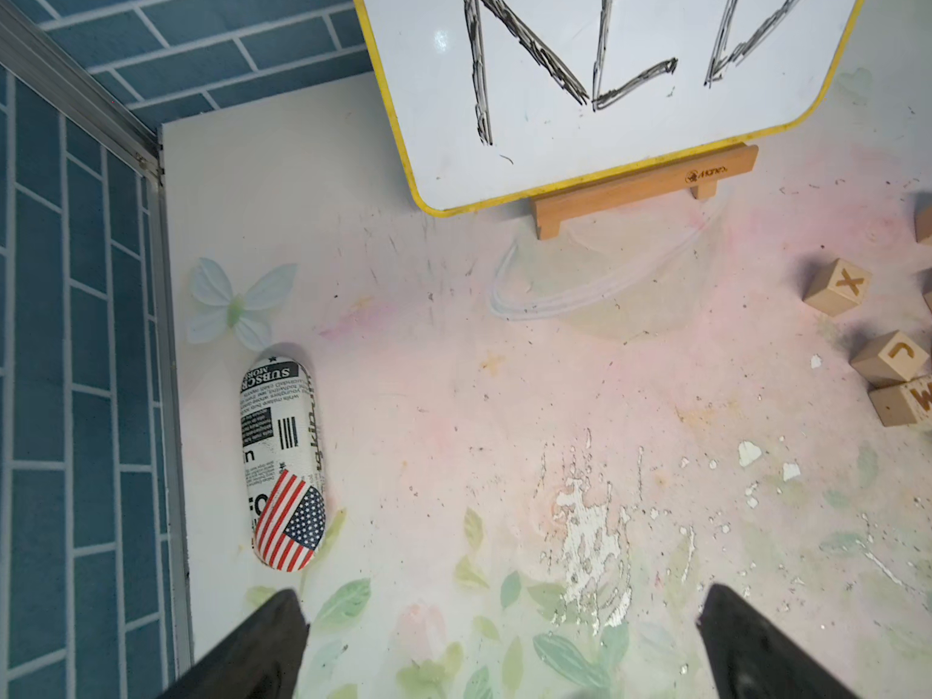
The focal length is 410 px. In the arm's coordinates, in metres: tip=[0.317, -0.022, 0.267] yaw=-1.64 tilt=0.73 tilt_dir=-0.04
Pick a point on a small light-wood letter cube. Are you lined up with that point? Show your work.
Small light-wood letter cube: pixel (891, 359)
Spot straight below the gripper: (511, 511)
Error right in the image ≈ 0.307 m
Error up in the image ≈ 0.110 m
Image right, in the arm's axes = (cos(yaw), sin(yaw)) = (cos(-1.64), sin(-1.64)) = (-0.069, -0.998)
Image up, in the arm's axes = (-sin(yaw), cos(yaw)) = (0.998, -0.069)
Move = error right × image right + error up × image up = 0.307 × (-0.069, -0.998) + 0.110 × (0.998, -0.069) = (0.089, -0.314) m
New position = tip + move = (0.317, -0.022) + (0.089, -0.314) = (0.406, -0.336) m
Length of the move = √(0.089² + (-0.314)²) = 0.326 m
Lined up (within 0.02 m)? 0.326 ≥ 0.02, so no
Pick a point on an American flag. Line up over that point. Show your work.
American flag: pixel (290, 526)
Spot straight below the gripper: (511, 511)
Error right in the image ≈ -0.169 m
Error up in the image ≈ -0.008 m
Image right, in the arm's axes = (cos(yaw), sin(yaw)) = (cos(-1.64), sin(-1.64)) = (-0.069, -0.998)
Image up, in the arm's axes = (-sin(yaw), cos(yaw)) = (0.998, -0.069)
Move = error right × image right + error up × image up = -0.169 × (-0.069, -0.998) + (-0.008) × (0.998, -0.069) = (0.004, 0.169) m
New position = tip + move = (0.317, -0.022) + (0.004, 0.169) = (0.321, 0.147) m
Length of the move = √(0.004² + 0.169²) = 0.169 m
Lined up to begin with (within 0.02 m)? 0.169 ≥ 0.02, so no
